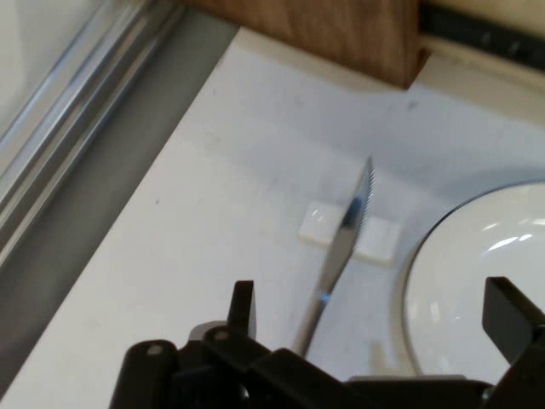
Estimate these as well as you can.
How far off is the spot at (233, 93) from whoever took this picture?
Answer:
I'd estimate 481 millimetres.
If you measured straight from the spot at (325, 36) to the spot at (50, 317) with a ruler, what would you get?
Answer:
Approximately 352 millimetres.
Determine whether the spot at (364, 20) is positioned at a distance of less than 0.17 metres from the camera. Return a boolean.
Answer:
false
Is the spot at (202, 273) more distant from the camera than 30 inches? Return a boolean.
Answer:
false
